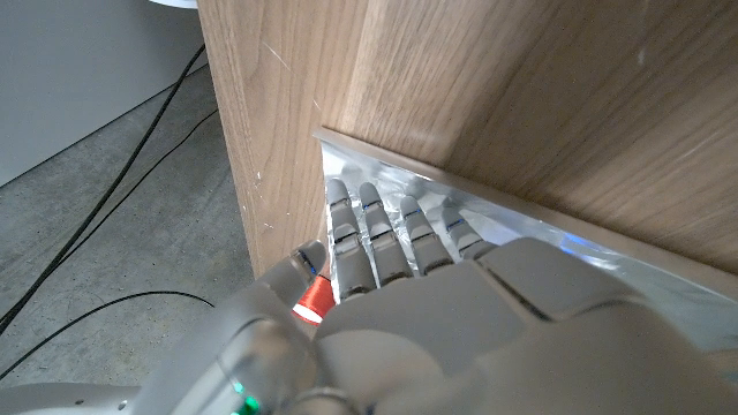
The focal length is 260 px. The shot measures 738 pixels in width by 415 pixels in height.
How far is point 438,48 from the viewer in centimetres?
12.9

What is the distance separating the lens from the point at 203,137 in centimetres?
102.1

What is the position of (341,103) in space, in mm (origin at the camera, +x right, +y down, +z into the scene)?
(-14, -68, 170)

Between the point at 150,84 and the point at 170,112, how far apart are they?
0.363 feet

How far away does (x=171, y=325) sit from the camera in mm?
743

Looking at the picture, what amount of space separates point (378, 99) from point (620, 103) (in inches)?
4.62

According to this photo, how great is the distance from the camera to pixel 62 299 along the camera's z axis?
0.697m

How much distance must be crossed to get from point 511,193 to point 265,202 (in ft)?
0.800

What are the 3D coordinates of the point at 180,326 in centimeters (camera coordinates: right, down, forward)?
(-53.3, 30.1, 74.8)

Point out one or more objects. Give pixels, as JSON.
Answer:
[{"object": "foil", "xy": [579, 248]}]

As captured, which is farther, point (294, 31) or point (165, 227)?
point (165, 227)

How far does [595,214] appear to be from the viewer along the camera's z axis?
15.4cm

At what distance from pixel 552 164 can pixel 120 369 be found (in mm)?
994

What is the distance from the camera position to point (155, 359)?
27.60 inches

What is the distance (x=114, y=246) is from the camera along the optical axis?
786 mm

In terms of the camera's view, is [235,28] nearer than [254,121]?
Yes

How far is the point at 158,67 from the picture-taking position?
38.90 inches

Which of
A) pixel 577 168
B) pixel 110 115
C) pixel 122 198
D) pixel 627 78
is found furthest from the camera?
pixel 110 115
